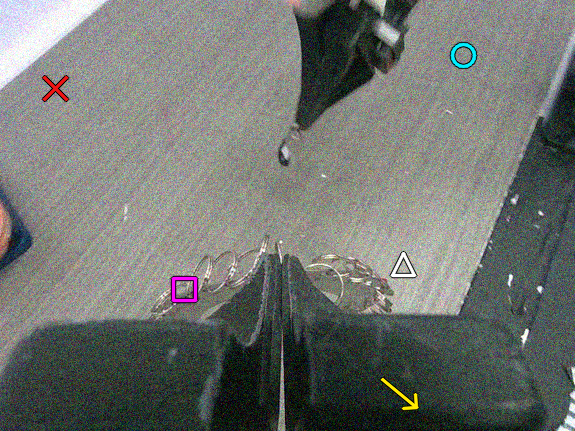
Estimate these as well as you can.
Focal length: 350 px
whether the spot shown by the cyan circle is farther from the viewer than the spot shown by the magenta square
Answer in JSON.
{"answer": true}
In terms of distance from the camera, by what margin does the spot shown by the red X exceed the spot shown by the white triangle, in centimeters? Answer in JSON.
{"answer_cm": 15}
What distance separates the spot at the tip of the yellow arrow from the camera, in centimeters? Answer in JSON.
{"answer_cm": 3}
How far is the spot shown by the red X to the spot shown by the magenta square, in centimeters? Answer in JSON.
{"answer_cm": 38}
